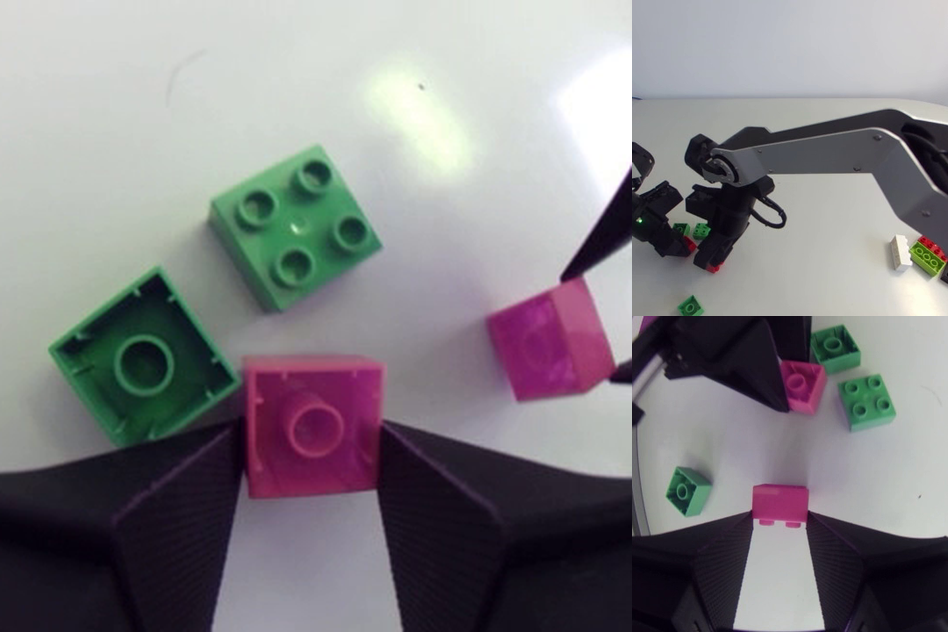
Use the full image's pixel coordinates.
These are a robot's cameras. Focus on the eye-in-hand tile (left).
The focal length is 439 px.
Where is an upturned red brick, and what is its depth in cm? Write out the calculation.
Pixel: (315, 409)
Edges: (245, 428), (380, 428)
Apparent span = 380 − 245 = 135 px
Real span ≈ 3.0 cm
Depth = focal length × real span / apparent span = 439 × 3.0 / 135 = 9.8 cm
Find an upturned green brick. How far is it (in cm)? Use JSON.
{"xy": [145, 361], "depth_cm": 9.1}
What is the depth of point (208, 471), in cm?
7.4
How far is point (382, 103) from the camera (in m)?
0.128
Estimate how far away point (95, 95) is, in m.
0.105
